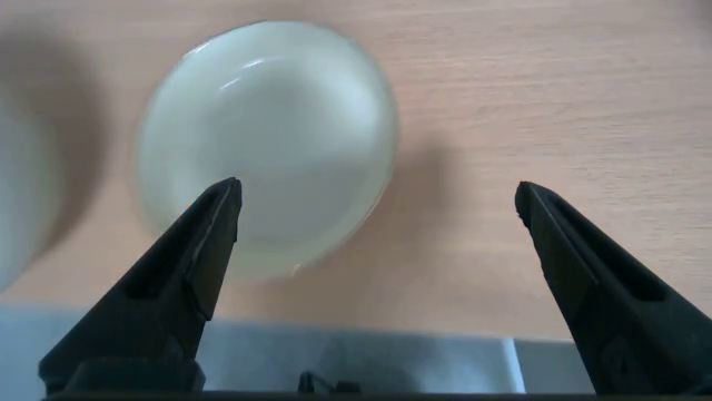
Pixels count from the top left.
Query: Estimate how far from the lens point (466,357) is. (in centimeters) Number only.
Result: 17.2
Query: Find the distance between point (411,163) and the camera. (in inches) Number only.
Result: 8.3
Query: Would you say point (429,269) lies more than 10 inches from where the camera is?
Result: Nope
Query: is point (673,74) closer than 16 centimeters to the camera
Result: Nope
